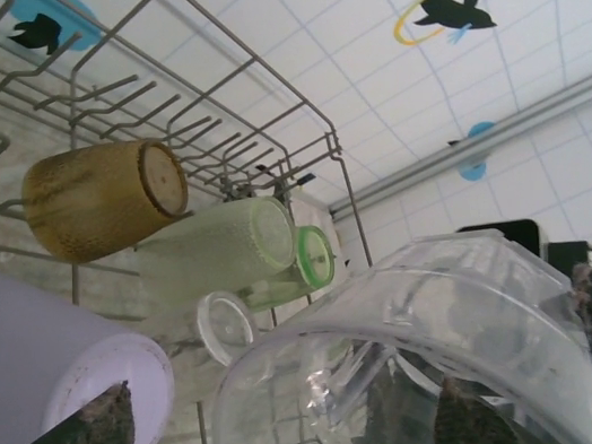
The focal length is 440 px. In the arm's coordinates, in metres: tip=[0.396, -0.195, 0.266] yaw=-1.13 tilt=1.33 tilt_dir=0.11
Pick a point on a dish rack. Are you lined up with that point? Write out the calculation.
Dish rack: pixel (84, 111)
Going straight down, the gripper lands: left of the picture
Gap right in the picture ≈ 0.003 m
Gap up in the picture ≈ 0.353 m
Picture right, in the arm's axes = (cos(yaw), sin(yaw)) = (cos(-1.13), sin(-1.13)) = (0.427, -0.904)
Picture up, in the arm's axes = (-sin(yaw), cos(yaw)) = (0.904, 0.427)
Move = gap right × picture right + gap up × picture up = 0.003 × (0.427, -0.904) + 0.353 × (0.904, 0.427) = (0.320, 0.148) m
New position = tip + move = (0.396, -0.195) + (0.320, 0.148) = (0.716, -0.047) m
Length of the move = √(0.320² + 0.148²) = 0.353 m
Lined up (within 0.02 m)? 0.353 ≥ 0.02, so no
